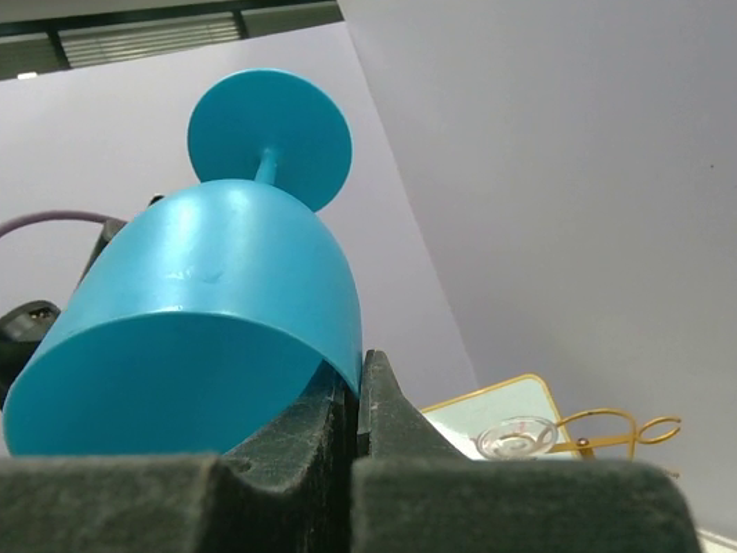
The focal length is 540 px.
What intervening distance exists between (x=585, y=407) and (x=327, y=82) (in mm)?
726

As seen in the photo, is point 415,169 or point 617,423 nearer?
point 617,423

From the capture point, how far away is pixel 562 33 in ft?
2.094

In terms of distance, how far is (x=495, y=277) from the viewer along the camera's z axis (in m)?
0.917

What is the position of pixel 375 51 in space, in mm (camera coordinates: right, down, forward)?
(13, -399, 973)

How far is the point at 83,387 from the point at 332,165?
15.8 cm

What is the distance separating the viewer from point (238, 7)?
117.00 inches

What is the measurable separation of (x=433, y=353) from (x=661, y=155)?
0.573 m

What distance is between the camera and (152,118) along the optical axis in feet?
2.912

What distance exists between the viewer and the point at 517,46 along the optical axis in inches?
27.61

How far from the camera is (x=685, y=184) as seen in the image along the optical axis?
57.7 centimetres

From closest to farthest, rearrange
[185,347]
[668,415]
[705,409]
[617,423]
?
1. [185,347]
2. [705,409]
3. [668,415]
4. [617,423]

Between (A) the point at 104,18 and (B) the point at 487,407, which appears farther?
(A) the point at 104,18

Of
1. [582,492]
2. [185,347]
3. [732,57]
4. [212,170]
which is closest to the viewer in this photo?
[582,492]

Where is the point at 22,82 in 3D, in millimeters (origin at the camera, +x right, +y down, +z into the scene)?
(-515, -289, 819)

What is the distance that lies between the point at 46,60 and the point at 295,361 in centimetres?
306.5

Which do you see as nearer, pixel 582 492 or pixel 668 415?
pixel 582 492

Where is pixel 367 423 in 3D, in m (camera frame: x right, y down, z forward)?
(0.000, 0.025, 0.092)

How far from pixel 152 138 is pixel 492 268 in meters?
0.597

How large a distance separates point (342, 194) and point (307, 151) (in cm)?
76.6

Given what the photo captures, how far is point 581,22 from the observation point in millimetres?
612

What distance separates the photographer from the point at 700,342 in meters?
0.632

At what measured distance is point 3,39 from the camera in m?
2.514
